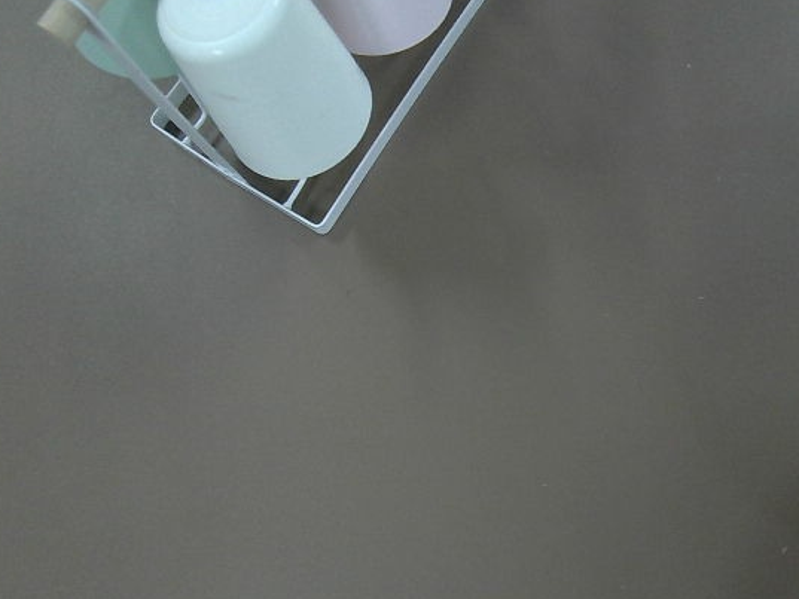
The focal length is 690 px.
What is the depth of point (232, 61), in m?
0.271
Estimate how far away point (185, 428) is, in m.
0.410
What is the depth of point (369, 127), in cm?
43.0
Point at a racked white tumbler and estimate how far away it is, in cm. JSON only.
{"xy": [264, 61], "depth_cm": 27.6}
